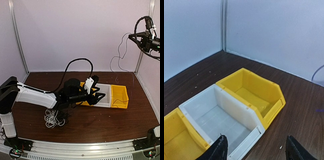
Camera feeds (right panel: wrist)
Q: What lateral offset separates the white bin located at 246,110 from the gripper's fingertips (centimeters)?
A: 2.3 cm left
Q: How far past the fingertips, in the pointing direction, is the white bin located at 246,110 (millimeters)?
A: 135 mm
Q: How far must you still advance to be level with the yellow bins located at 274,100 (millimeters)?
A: 232 mm
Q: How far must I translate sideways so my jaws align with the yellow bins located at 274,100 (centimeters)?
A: 5.6 cm right
